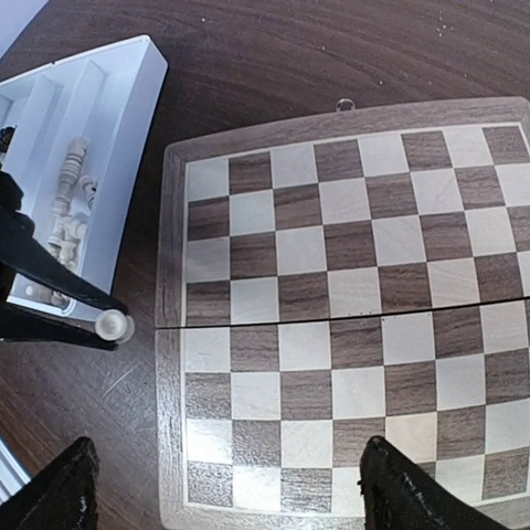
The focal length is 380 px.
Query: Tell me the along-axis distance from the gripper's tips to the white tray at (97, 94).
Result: About 34.8 cm.
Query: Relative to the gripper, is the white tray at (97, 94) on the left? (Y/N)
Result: Y.
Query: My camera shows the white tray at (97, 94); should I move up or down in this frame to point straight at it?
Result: Up.
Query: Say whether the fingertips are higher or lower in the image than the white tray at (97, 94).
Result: Lower.
